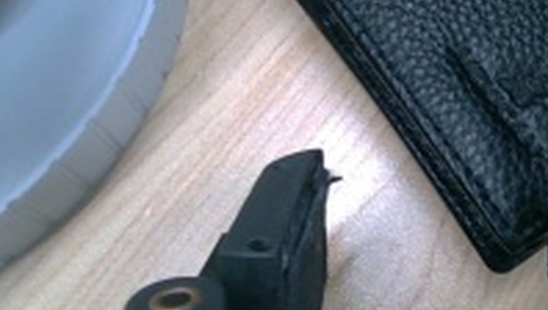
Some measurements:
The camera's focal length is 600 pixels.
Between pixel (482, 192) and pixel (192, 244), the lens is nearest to pixel (482, 192).
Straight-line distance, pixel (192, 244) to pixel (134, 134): 2.9 centimeters.
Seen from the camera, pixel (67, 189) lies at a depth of 13.0 centimeters.
